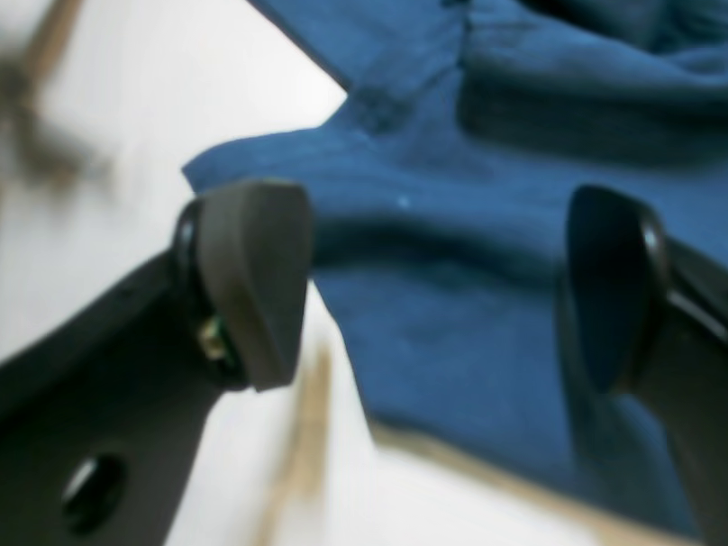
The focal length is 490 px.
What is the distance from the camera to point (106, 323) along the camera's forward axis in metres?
0.071

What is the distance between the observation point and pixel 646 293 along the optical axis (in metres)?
0.069

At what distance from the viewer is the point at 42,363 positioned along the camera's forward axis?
0.065m

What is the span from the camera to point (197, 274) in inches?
3.02

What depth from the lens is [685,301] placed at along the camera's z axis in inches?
2.53

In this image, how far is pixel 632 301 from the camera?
0.073 meters

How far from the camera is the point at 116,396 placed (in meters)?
0.069

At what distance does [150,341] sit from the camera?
74mm

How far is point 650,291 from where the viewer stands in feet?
0.224
